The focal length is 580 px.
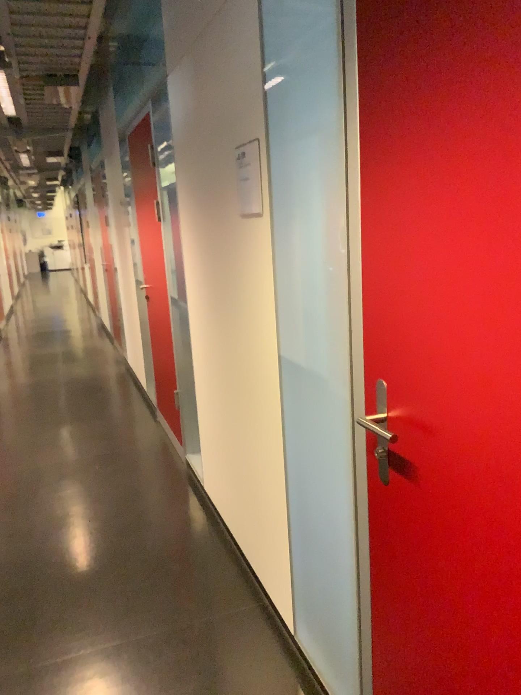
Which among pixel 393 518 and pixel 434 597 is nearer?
pixel 434 597

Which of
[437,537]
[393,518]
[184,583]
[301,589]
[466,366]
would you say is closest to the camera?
[466,366]

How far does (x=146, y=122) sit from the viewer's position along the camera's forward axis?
3549 millimetres

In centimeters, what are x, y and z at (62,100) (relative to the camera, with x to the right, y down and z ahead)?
(-115, -140, 339)

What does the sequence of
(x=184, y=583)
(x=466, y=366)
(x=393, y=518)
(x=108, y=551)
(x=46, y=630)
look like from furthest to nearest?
(x=108, y=551)
(x=184, y=583)
(x=46, y=630)
(x=393, y=518)
(x=466, y=366)

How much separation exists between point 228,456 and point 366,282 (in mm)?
1511

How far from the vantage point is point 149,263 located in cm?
395

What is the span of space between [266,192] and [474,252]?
93 centimetres

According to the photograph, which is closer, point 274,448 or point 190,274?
point 274,448

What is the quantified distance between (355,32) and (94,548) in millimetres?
2436

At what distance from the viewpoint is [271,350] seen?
1.84 meters

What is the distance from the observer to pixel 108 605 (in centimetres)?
231

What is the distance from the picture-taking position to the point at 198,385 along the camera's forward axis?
3018mm

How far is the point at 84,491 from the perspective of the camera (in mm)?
3324

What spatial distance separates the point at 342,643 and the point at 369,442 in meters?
0.62

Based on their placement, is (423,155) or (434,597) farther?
(434,597)

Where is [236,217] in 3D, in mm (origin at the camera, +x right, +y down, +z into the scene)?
(-81, -427, 2025)

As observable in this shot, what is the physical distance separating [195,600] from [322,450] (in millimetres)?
1132

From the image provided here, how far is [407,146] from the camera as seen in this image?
102 centimetres

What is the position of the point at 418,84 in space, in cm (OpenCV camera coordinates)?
(27, -43, 97)

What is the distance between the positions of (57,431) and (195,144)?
2.72 m

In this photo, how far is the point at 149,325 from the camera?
434cm

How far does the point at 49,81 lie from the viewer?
3.13 m
